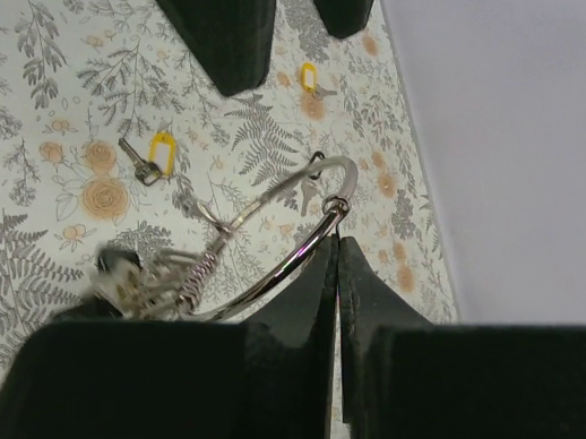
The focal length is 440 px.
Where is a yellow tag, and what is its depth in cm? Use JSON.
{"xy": [163, 145], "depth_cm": 45.3}
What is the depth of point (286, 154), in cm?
57.0
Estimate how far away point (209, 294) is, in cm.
44.4
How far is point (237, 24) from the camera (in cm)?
9.0
